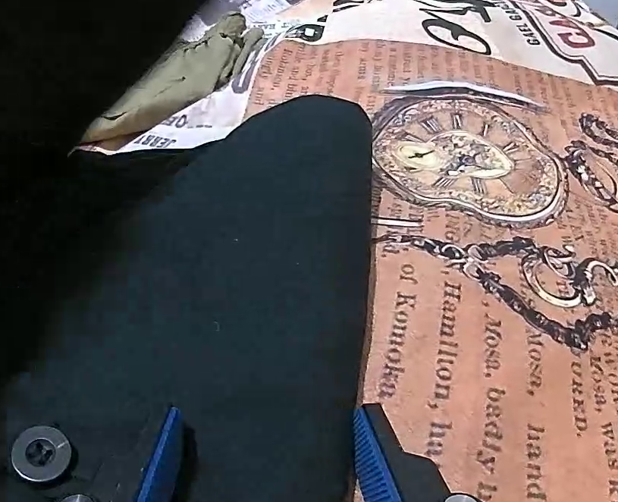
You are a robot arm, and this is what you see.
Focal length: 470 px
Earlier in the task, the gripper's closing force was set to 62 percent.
Operator: depth of the point at (x=41, y=453)
[inches] Just the number.
Robot: 4.1
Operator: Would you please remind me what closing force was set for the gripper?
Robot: The gripper's closing force was set to 62 percent.
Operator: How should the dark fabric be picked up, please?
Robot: Gently pinch it by an edge.
Operator: Work out how far the bed at (x=616, y=334) is from the camera's viewpoint. [inches] Just the number.
Robot: 6.5
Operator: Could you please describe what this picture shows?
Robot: A gripper with blue-lined jaws is positioned over a dark piece of fabric lying on a printed cloth, with a crumpled olive-green fabric item in the background.
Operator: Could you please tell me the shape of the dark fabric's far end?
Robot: Rounded.
